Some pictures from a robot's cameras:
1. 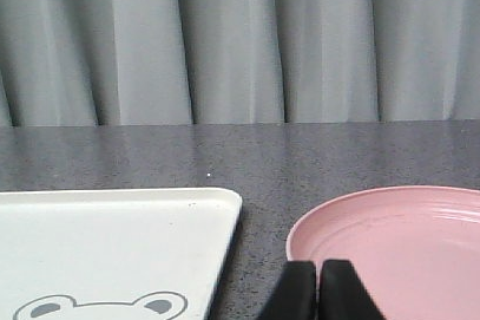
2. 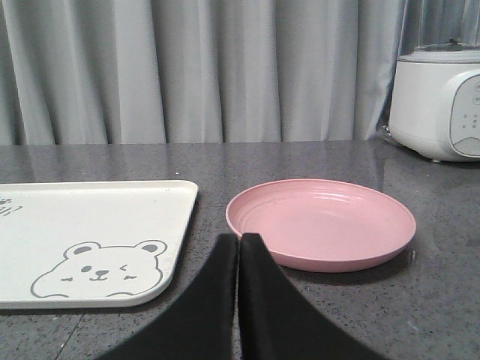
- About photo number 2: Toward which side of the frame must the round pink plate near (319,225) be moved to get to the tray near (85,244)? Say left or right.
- left
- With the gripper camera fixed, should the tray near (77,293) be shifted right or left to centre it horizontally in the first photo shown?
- right
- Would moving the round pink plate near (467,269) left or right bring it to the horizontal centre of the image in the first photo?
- left
